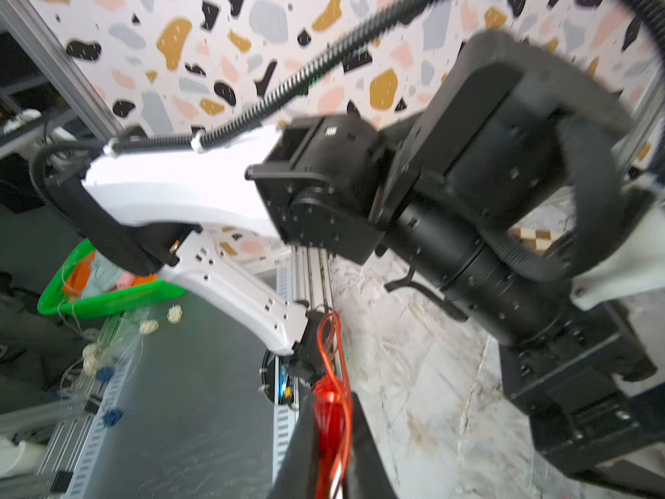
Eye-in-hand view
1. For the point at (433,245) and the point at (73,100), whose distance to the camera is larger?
The point at (73,100)
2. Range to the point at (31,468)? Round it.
52 cm
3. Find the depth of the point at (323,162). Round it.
15 cm
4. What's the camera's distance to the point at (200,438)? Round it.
49 cm
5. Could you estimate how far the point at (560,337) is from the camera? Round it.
15 cm
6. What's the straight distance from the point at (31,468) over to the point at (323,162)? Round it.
80 cm
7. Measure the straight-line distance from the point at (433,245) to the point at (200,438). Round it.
53 cm
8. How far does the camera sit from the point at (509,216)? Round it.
13 cm
